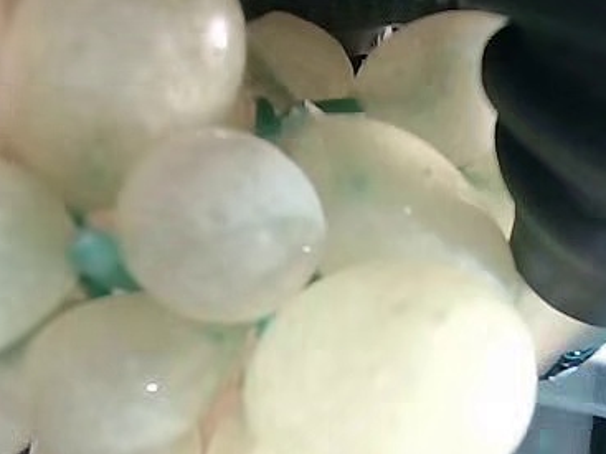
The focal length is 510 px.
Query: Tell me the distance from the viewpoint to the point at (549,304). (Unit: millimetres) A rough figure will do. Format: JSON
Result: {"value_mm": 74}
Query: How much distance separates the camera from the point at (137,321), in millimetres? A rough figure will do. Format: JSON
Result: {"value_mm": 85}
Query: distance camera the point at (347,314)
(Unit: millimetres) A rough figure will do. Format: JSON
Result: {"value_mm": 71}
Query: What depth does the camera see the point at (228,22) at, in millimetres? A rough figure will do. Format: JSON
Result: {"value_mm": 74}
